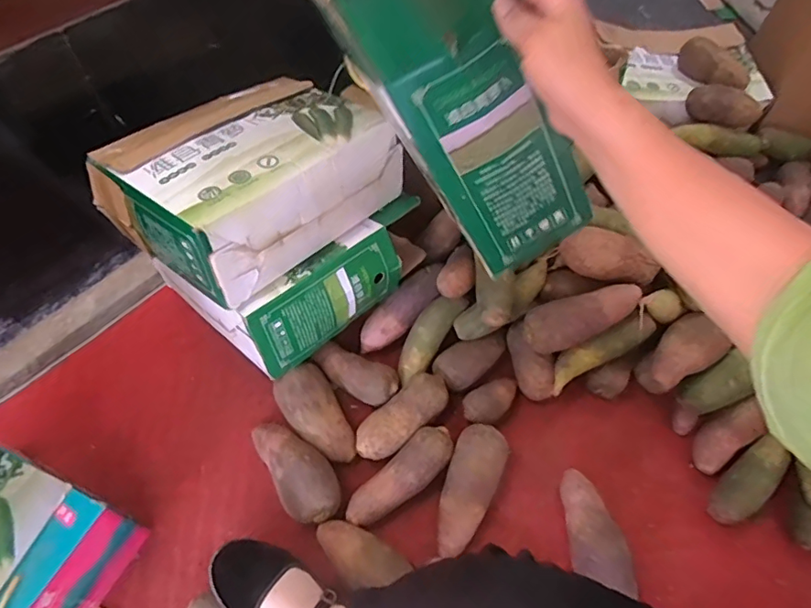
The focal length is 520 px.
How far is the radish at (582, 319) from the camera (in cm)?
76.5
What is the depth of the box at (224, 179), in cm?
75.1
